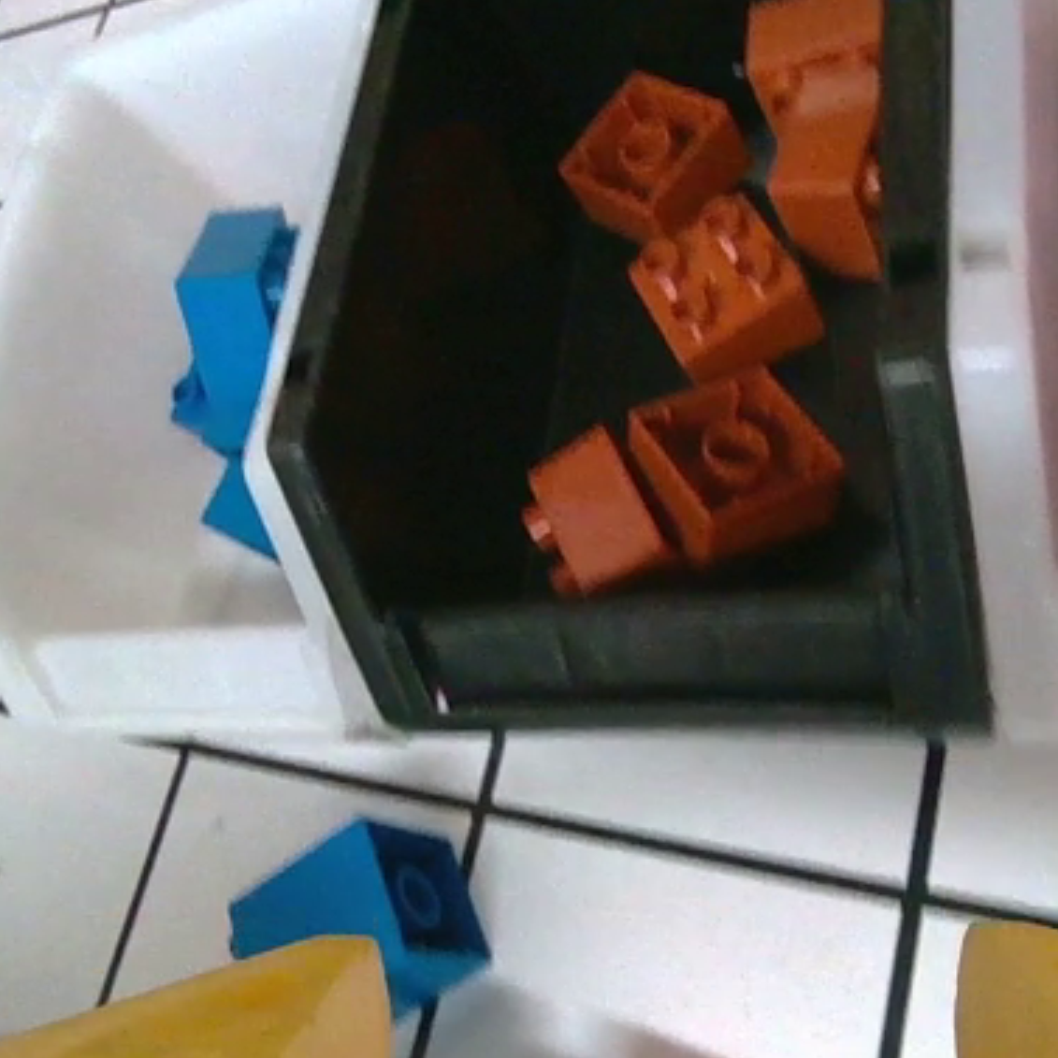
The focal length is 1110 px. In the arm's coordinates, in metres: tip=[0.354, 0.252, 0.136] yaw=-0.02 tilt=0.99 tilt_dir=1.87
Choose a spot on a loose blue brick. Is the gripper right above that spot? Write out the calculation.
Loose blue brick: at (369, 910)
Going straight down, the gripper lands at: (966, 1053)
Offset right in the picture ~ -0.107 m
Offset up in the picture ~ 0.028 m
Picture right, in the arm's axes = (cos(yaw), sin(yaw)) = (cos(-0.02), sin(-0.02)) = (1.000, -0.020)
Picture up, in the arm's axes = (-sin(yaw), cos(yaw)) = (0.020, 1.000)
Move = offset right * picture right + offset up * picture up = -0.107 * (1.000, -0.020) + 0.028 * (0.020, 1.000) = (-0.106, 0.030) m
Goal = tip + move = (0.354, 0.252) + (-0.106, 0.030) = (0.248, 0.282) m
Length of the move = sqrt((-0.106)**2 + 0.030**2) = 0.110 m
Lined up (within 0.02 m)? 0.110 >= 0.02, so no
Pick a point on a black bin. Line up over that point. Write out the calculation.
Black bin: at (644, 658)
Going straight down, the gripper lands at: (966, 1053)
Offset right in the picture ~ -0.038 m
Offset up in the picture ~ 0.064 m
Picture right, in the arm's axes = (cos(yaw), sin(yaw)) = (cos(-0.02), sin(-0.02)) = (1.000, -0.020)
Picture up, in the arm's axes = (-sin(yaw), cos(yaw)) = (0.020, 1.000)
Move = offset right * picture right + offset up * picture up = -0.038 * (1.000, -0.020) + 0.064 * (0.020, 1.000) = (-0.037, 0.065) m
Goal = tip + move = (0.354, 0.252) + (-0.037, 0.065) = (0.317, 0.317) m
Length of the move = sqrt((-0.037)**2 + 0.065**2) = 0.075 m
Already lined up (within 0.02 m)? 0.075 >= 0.02, so no
